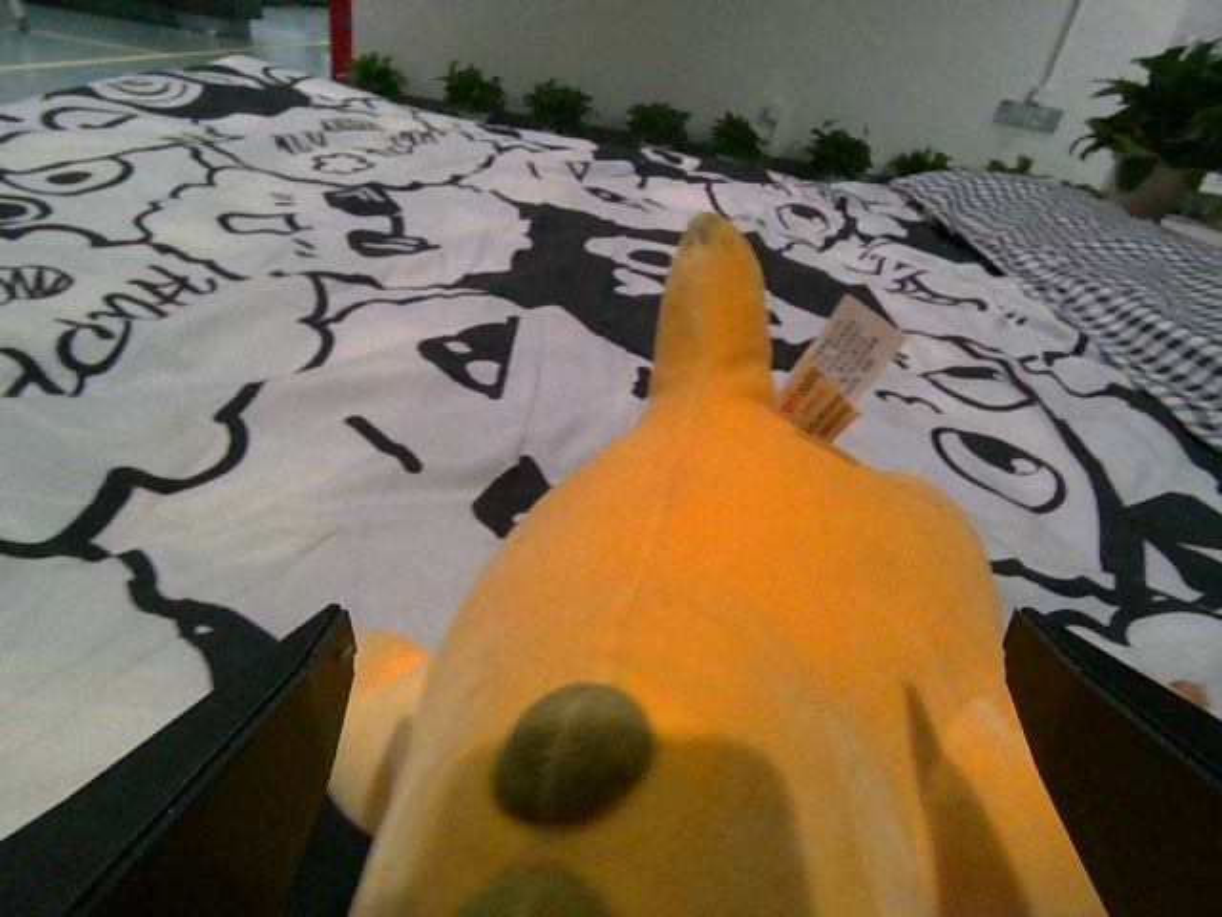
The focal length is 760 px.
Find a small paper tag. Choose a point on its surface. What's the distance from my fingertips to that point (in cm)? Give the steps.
Where the fingertips would meet: at (671, 637), depth ≈ 10.0 cm
Small paper tag: at (839, 375), depth ≈ 21.0 cm
Ahead = object depth - fingertip depth = 21.0 - 10.0 = 11.0 cm
Right of the fingertips ≈ 5.5 cm
Down from the fingertips ≈ -4.8 cm
Distance = √(ahead² + right² + down²) = √(11.0² + 5.5² + (-4.8)²) = 13.2 cm
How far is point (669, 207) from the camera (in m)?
0.886
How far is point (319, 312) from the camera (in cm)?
48.6
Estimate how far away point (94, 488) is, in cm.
30.7
